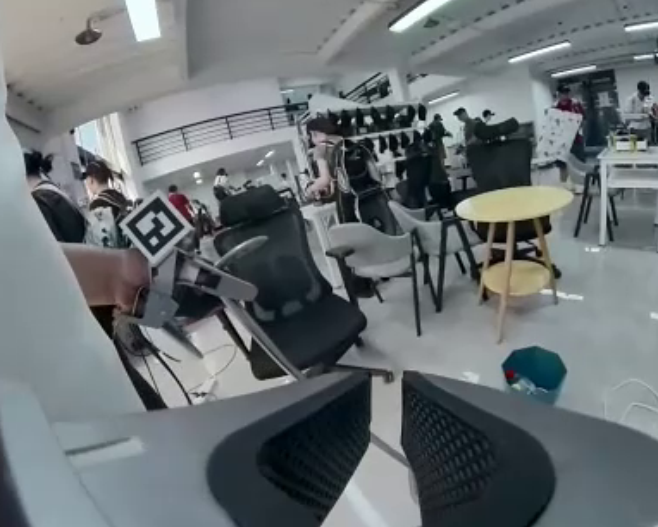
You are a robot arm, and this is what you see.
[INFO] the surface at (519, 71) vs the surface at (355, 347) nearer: The surface at (355, 347).
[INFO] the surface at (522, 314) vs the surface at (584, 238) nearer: The surface at (522, 314).
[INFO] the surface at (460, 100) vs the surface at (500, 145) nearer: The surface at (500, 145).
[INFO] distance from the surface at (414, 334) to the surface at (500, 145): 1.52 m.
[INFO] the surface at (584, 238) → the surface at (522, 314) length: 1.28 m.
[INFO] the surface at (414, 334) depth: 1.50 m.
